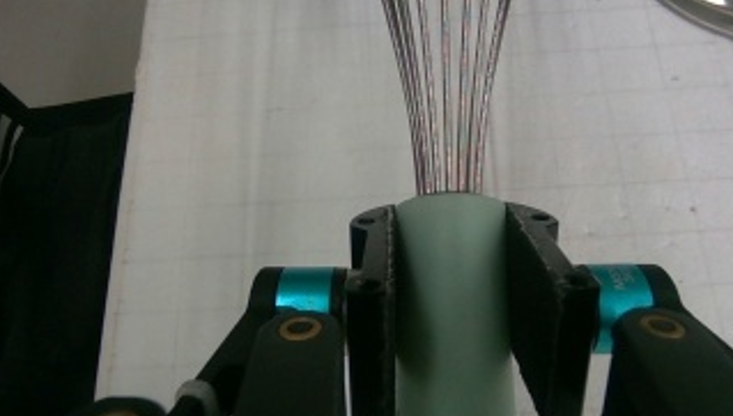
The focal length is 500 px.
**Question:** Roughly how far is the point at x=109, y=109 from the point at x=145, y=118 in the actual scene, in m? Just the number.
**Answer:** 0.26

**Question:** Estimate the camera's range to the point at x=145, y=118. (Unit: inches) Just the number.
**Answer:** 8

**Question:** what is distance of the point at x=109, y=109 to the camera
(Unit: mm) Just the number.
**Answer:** 433

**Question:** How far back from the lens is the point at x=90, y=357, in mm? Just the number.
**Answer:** 300

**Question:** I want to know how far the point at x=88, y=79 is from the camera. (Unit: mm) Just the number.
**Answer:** 984

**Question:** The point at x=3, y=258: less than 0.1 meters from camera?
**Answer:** Nope.

